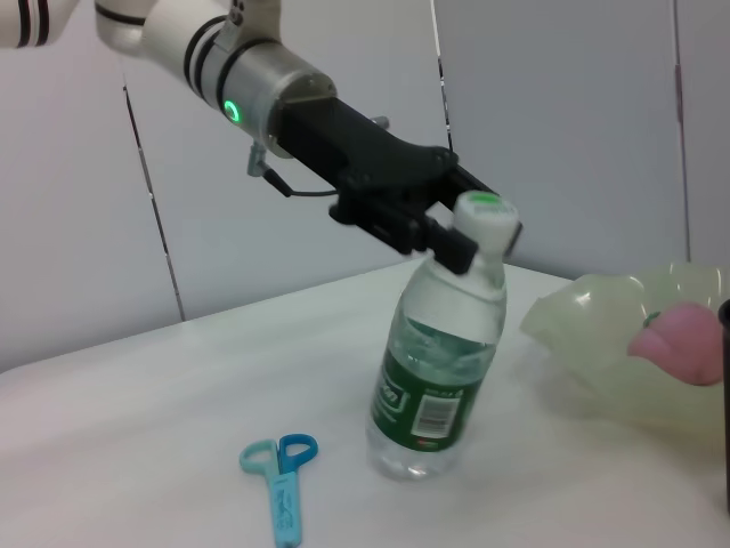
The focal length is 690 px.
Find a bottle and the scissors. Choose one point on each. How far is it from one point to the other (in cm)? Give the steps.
Bottle: at (447, 325), depth ~ 36.7 cm
Scissors: at (280, 468), depth ~ 45.7 cm
Offset across the image ~ 14.2 cm
Depth offset = 45.7 - 36.7 = 9.0 cm
Distance = sqrt(offset across the image**2 + depth offset**2) = sqrt(14.2**2 + 9.0**2) = 16.8 cm
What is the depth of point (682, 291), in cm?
55.2
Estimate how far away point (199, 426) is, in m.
0.55
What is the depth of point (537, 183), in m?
0.81
